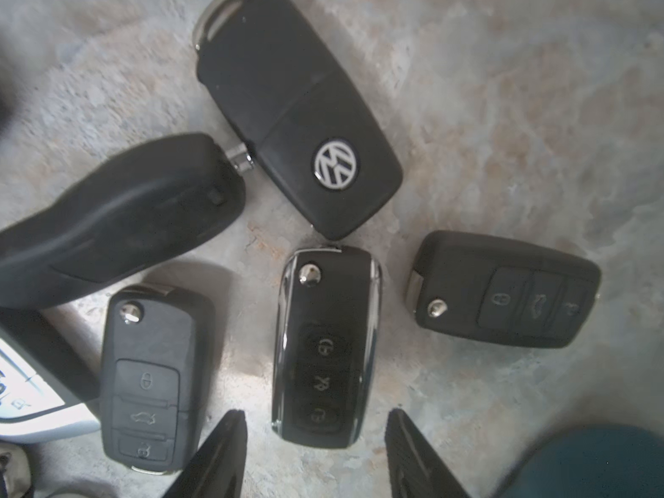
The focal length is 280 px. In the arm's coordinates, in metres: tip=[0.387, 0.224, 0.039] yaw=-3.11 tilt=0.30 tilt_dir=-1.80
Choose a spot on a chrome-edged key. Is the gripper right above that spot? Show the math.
Chrome-edged key: pixel (325, 345)
Going straight down, the gripper lands at: (314, 412)
Gap right in the picture ≈ 0.004 m
Gap up in the picture ≈ 0.024 m
Picture right, in the arm's axes = (cos(yaw), sin(yaw)) = (cos(-3.11), sin(-3.11)) = (-1.000, -0.032)
Picture up, in the arm's axes = (-sin(yaw), cos(yaw)) = (0.032, -1.000)
Move = gap right · picture right + gap up · picture up = 0.004 · (-1.000, -0.032) + 0.024 · (0.032, -1.000) = (-0.003, -0.024) m
New position = tip + move = (0.387, 0.224) + (-0.003, -0.024) = (0.384, 0.200) m
Length of the move = √((-0.003)² + (-0.024)²) = 0.024 m
Lined up (within 0.02 m)? 0.024 ≥ 0.02, so no
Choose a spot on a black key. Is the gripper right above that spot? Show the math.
Black key: pixel (150, 377)
Going straight down, the gripper lands at: (314, 412)
Gap right in the picture ≈ -0.054 m
Gap up in the picture ≈ 0.014 m
Picture right, in the arm's axes = (cos(yaw), sin(yaw)) = (cos(-3.11), sin(-3.11)) = (-1.000, -0.032)
Picture up, in the arm's axes = (-sin(yaw), cos(yaw)) = (0.032, -1.000)
Move = gap right · picture right + gap up · picture up = -0.054 · (-1.000, -0.032) + 0.014 · (0.032, -1.000) = (0.054, -0.012) m
New position = tip + move = (0.387, 0.224) + (0.054, -0.012) = (0.441, 0.212) m
Length of the move = √(0.054² + (-0.012)²) = 0.055 m
Lined up (within 0.02 m)? 0.055 ≥ 0.02, so no
